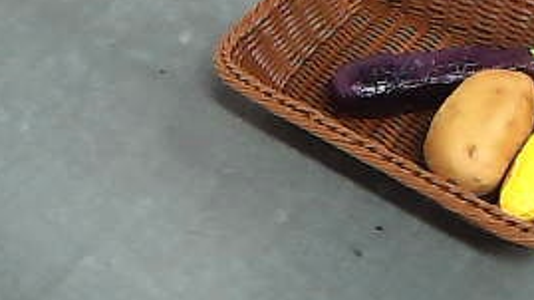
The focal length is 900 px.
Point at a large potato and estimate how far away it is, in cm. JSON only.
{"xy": [481, 124], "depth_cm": 57.2}
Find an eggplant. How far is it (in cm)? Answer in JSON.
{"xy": [384, 84], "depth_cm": 63.7}
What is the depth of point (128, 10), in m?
0.800
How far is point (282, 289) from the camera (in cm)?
60.6
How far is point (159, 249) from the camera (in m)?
0.645
